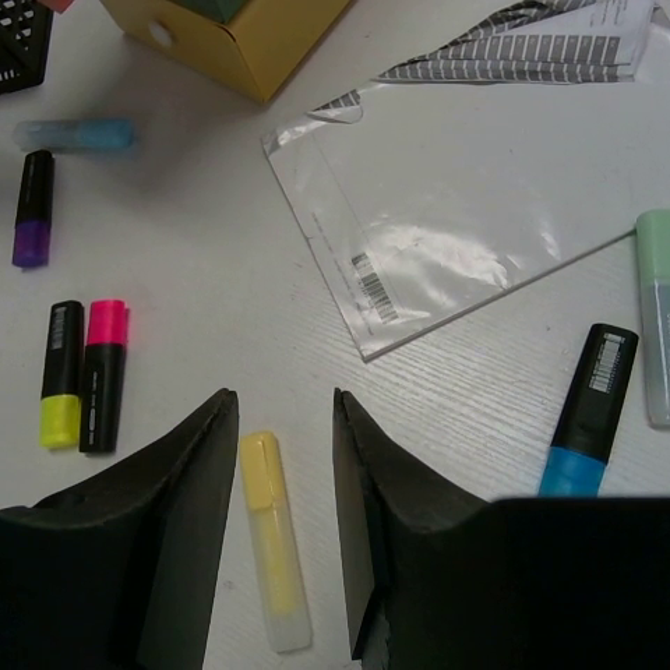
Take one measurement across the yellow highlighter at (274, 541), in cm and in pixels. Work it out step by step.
Real span: about 2.4 cm
Opposite edges: (253, 545), (294, 538)
Span in pixels = sqrt((294 - 253)^2 + (545 - 538)^2) = 42 px
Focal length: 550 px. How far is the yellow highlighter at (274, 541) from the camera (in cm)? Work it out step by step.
Depth = focal length * real span / span in pixels = 550 * 2.4 / 42 = 31.4 cm
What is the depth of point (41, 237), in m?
0.424
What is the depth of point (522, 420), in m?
0.299
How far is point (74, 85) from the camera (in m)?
0.484
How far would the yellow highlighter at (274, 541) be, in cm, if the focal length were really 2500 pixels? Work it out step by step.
Depth = focal length * real span / span in pixels = 2500 * 2.4 / 42 = 142.9 cm
